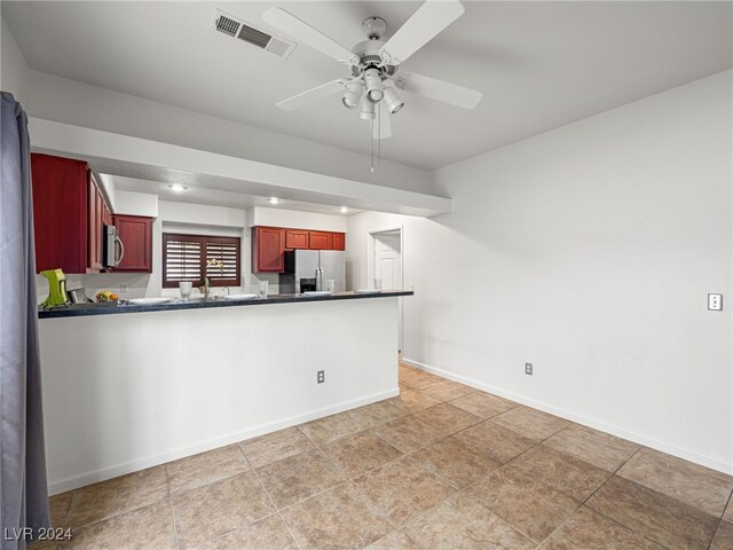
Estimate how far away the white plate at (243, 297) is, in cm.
273.8
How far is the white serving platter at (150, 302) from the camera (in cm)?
249.0
